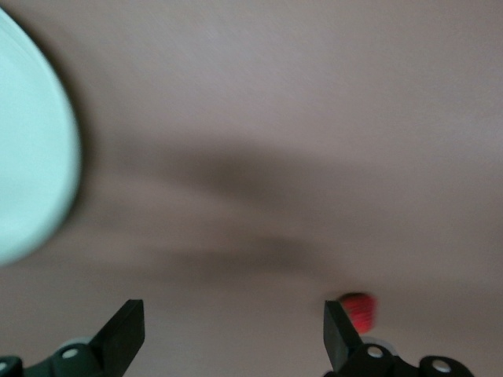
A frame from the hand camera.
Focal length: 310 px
Which way should I jog the tool to line it up with the pale mint-green plate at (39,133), left or right?
a: left b: right
a
What is the remaining forward travel for the fingers to reach the pale mint-green plate?
a: 90 mm b: 142 mm c: 36 mm d: 57 mm
d
